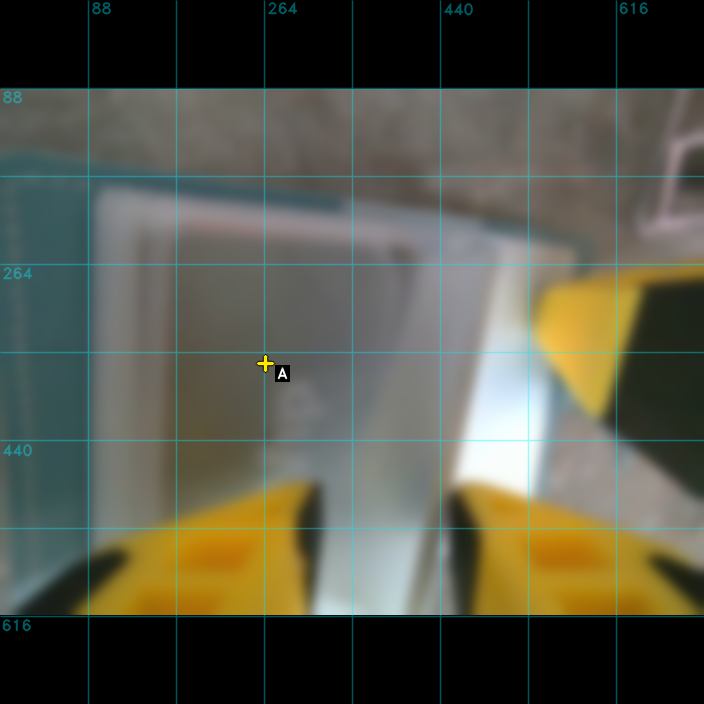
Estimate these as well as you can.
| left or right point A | Left |
